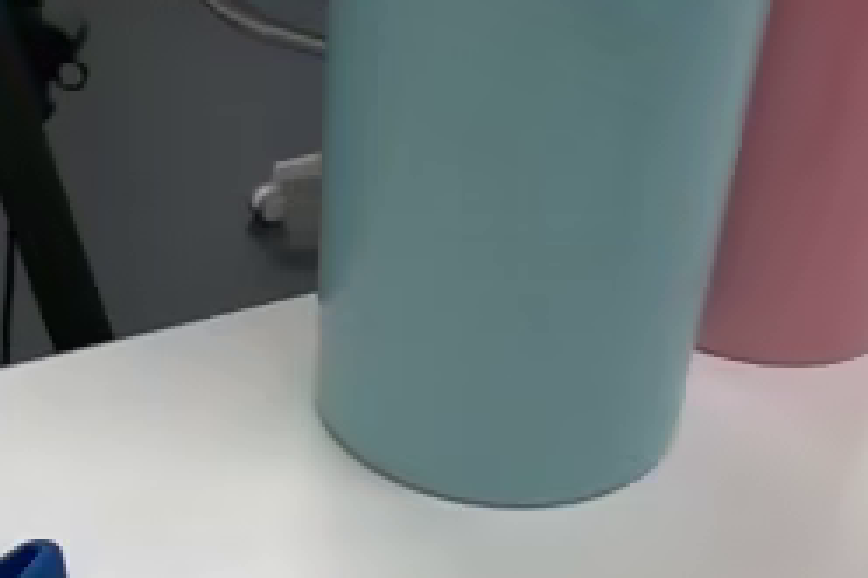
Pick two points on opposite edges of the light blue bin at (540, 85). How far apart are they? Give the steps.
Actual size ≈ 13.5 cm
Edges: (323, 151), (732, 161)
Apparent size = √((732 - 323)² + (161 - 151)²) = 409 px
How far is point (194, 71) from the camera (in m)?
2.842
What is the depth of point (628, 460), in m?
0.492
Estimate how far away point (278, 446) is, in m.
0.489
